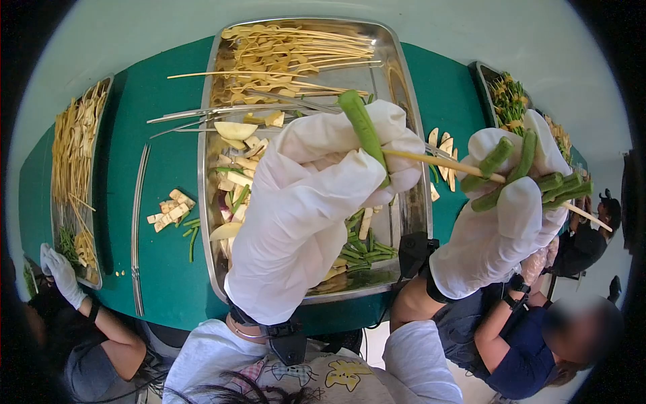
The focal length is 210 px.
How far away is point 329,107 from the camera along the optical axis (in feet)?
0.95

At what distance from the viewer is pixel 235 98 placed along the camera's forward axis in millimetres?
286

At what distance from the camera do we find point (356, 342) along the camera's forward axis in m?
0.45

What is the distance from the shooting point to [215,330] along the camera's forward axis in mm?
219

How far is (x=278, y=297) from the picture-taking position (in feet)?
0.41

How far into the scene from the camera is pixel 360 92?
1.068 ft

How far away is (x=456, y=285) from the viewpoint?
14.2 cm
